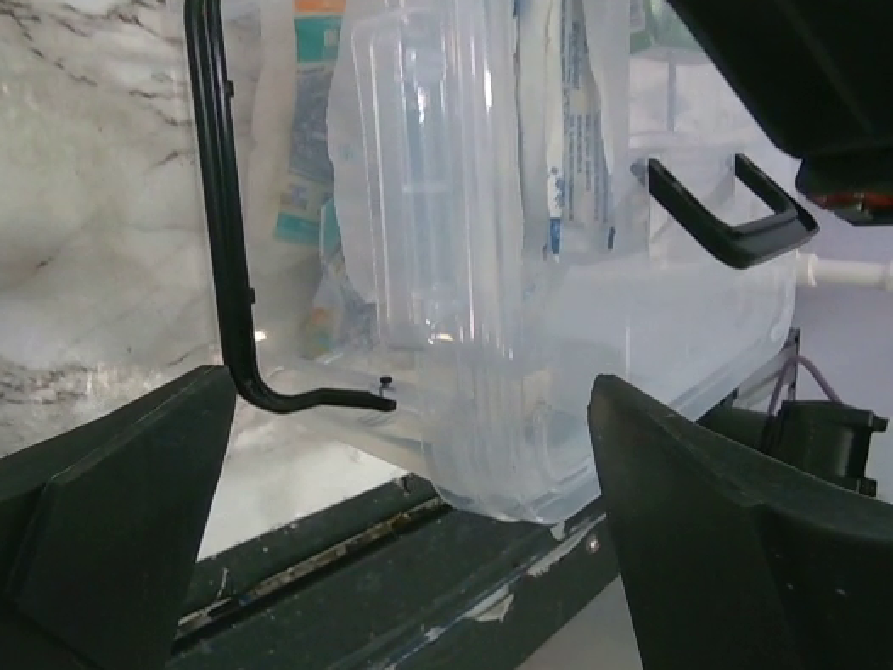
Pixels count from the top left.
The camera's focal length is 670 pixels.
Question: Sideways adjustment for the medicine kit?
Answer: right by 1.9 cm

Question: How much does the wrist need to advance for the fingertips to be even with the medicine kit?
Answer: 2.9 cm

